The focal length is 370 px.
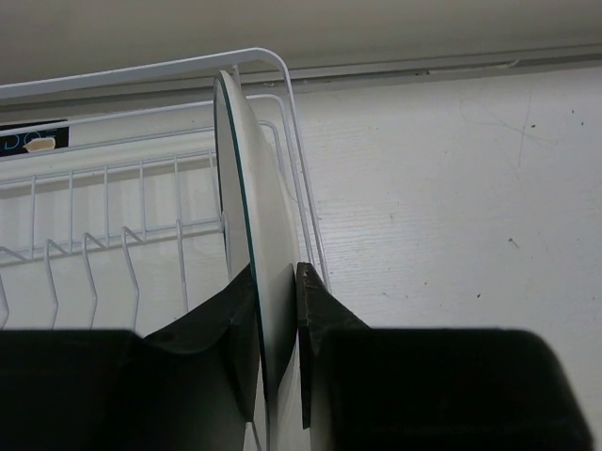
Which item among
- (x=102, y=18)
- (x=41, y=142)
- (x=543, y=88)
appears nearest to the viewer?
(x=102, y=18)

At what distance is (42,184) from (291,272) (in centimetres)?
30.7

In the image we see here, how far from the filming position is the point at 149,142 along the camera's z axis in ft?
1.13

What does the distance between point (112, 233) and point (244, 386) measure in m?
0.28

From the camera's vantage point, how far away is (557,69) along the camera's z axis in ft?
1.22

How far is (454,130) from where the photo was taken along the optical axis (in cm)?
35.2

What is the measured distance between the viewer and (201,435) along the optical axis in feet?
0.21

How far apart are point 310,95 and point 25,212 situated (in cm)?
28.2

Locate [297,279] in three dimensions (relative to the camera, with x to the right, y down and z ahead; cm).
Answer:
(0.1, 1.6, 12.1)

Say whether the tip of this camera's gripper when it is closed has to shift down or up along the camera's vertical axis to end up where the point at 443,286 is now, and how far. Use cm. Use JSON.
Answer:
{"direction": "down", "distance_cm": 3.2}

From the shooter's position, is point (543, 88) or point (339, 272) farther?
point (543, 88)

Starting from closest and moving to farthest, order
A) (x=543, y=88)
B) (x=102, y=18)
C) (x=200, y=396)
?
(x=200, y=396)
(x=102, y=18)
(x=543, y=88)

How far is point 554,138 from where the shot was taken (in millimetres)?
351

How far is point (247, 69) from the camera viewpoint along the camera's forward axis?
35.8cm

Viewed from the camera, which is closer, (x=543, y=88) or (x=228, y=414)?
(x=228, y=414)

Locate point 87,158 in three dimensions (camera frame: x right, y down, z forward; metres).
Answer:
(-0.191, -0.066, 0.339)

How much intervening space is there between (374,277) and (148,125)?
252mm

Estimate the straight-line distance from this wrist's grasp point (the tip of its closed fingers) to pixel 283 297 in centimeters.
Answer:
3.0

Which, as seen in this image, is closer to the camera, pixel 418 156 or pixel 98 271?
pixel 98 271

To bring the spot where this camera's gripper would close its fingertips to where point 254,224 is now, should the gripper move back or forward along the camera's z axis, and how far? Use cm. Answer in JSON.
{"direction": "back", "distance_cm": 4.1}

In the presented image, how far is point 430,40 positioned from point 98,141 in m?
0.33

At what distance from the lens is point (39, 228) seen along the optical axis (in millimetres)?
323

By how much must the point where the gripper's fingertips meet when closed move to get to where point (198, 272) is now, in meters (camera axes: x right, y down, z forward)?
(-0.076, 0.020, 0.166)

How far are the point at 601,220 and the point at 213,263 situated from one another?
1.152 ft

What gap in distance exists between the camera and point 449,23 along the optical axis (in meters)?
0.33

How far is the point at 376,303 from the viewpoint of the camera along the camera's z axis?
31.1 cm

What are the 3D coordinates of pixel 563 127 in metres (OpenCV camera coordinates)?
(0.262, -0.099, 0.354)
